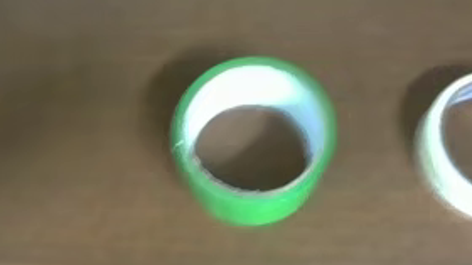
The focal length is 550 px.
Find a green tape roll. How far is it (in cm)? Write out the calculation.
Location: (253, 81)
Endpoints: (188, 90), (314, 185)
Span in the image = sqrt((314 - 188)**2 + (185 - 90)**2) = 158 px
Actual span ~ 9.0 cm
Distance from the camera = focal length * actual span / span in the image = 550 * 9.0 / 158 = 31.3 cm
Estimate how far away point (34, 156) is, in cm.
36.9
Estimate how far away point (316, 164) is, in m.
0.298
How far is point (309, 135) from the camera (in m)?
0.342
